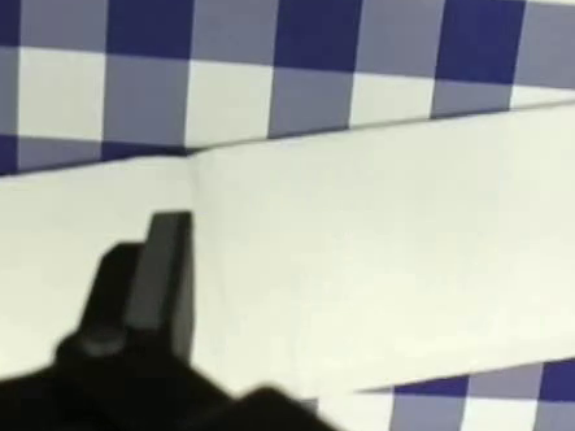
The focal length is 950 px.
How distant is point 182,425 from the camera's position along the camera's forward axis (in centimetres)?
9.8

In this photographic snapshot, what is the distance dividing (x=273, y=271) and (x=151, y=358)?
0.385 metres

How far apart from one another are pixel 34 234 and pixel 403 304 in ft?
0.641

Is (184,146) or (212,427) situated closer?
(212,427)

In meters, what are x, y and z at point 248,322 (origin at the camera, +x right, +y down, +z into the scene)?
(-0.021, 0.056, 0.507)

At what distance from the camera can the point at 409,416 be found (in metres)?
0.536

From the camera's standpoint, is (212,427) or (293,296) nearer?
(212,427)

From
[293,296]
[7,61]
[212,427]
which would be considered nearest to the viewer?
[212,427]

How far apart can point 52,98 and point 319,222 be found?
149 millimetres

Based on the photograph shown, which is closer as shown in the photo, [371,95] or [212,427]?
[212,427]

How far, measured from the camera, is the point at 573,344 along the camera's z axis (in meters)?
0.531

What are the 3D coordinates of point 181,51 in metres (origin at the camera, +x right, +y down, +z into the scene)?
(-0.052, -0.081, 0.461)

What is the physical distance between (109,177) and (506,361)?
0.238 meters

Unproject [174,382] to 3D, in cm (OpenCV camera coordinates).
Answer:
(-1.3, 1.9, 11.0)

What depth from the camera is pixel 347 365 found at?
520mm

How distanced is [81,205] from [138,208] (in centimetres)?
2.9

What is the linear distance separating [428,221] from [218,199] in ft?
0.362

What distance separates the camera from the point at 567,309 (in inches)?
20.61

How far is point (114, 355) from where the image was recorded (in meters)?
0.113

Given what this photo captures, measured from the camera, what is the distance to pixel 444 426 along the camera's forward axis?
1.775ft

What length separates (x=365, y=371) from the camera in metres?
0.523

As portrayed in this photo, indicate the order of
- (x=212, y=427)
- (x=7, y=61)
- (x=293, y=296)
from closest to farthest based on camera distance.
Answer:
(x=212, y=427) → (x=7, y=61) → (x=293, y=296)

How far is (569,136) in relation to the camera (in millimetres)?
493
